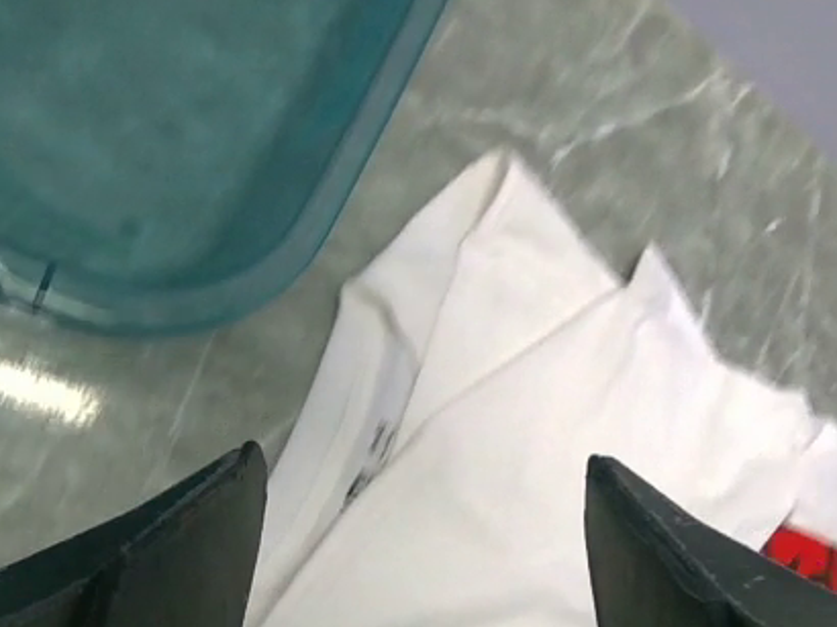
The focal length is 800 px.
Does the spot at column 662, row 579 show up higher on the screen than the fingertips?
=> no
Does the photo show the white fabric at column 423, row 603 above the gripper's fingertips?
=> no
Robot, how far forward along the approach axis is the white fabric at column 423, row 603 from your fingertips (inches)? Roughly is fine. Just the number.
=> 3
